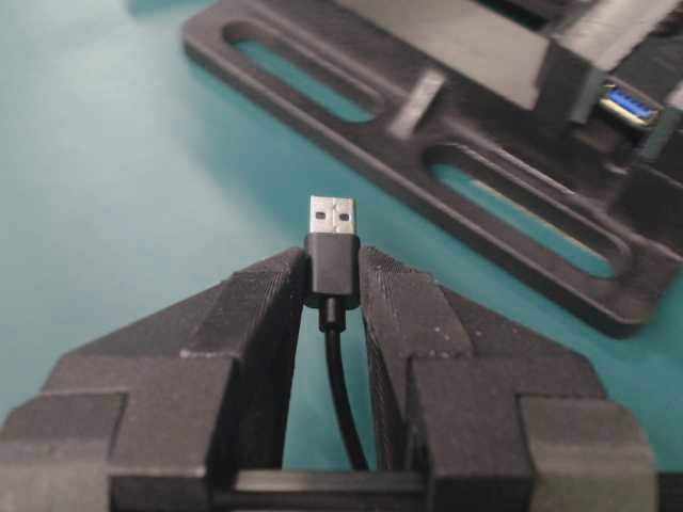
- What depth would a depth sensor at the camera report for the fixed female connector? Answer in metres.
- 0.190 m
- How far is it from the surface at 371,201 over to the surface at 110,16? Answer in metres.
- 0.145 m
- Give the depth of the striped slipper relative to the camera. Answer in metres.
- no striped slipper in view
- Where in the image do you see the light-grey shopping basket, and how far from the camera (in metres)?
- light-grey shopping basket not visible
